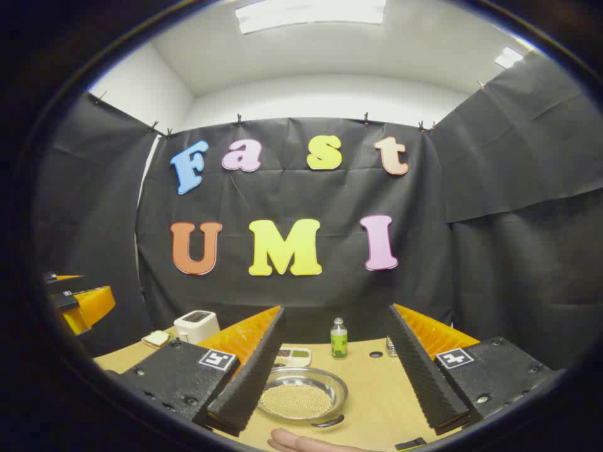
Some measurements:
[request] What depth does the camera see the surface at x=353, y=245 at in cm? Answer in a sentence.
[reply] The surface at x=353, y=245 appears at a camera distance of 97.4 cm.
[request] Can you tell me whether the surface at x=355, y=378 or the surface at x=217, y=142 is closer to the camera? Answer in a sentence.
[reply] Of the surface at x=217, y=142 and the surface at x=355, y=378, the one nearer the lens is the surface at x=355, y=378.
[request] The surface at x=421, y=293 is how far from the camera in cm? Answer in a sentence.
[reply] Relative to the camera, the surface at x=421, y=293 sits at a depth of 85.9 cm.
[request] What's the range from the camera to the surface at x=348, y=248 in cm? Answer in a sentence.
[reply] The image puts the surface at x=348, y=248 at a depth of 97.5 cm.
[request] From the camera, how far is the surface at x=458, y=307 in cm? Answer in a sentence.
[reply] The surface at x=458, y=307 lies at roughly 72.5 cm from the camera.
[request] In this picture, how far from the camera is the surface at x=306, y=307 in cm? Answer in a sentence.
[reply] The surface at x=306, y=307 lies at roughly 92.6 cm from the camera.
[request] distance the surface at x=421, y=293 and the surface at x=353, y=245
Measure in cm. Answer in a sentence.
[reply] In the real scene, the surface at x=421, y=293 and the surface at x=353, y=245 are separated by 46.6 cm, point to point.
